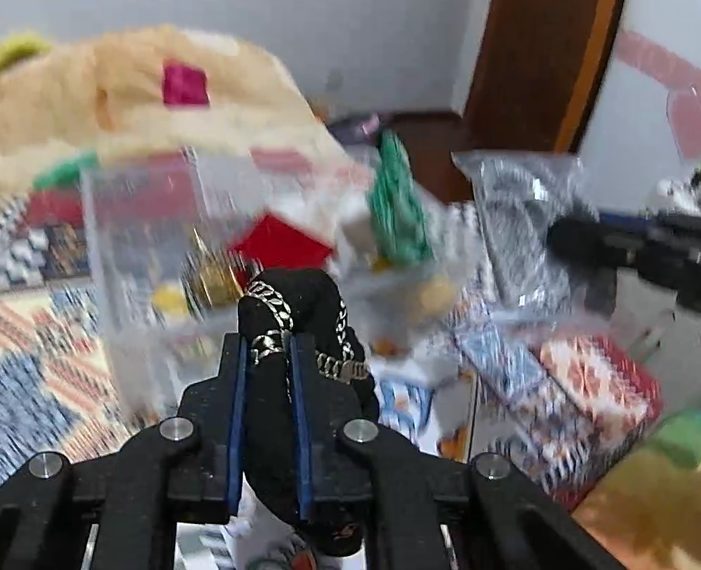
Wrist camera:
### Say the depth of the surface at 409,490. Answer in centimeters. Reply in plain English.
Maybe 6.7 centimeters.

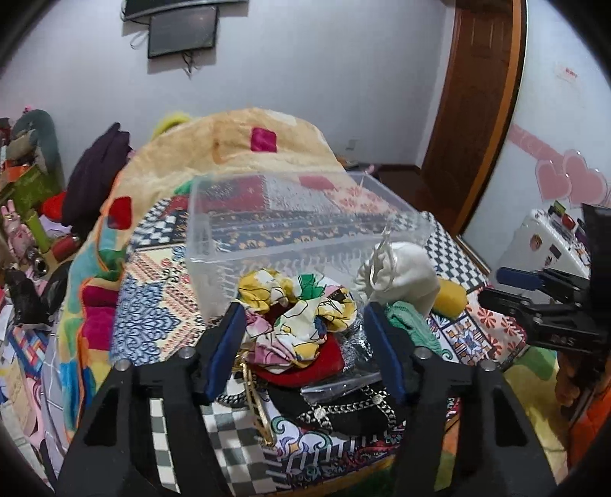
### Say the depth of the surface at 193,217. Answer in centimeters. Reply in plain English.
Maybe 18.9 centimeters.

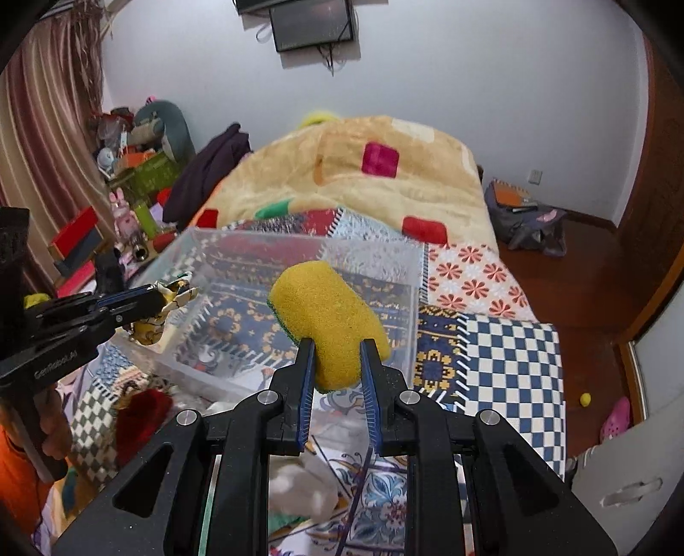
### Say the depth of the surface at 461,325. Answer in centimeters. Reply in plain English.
Maybe 24.8 centimeters.

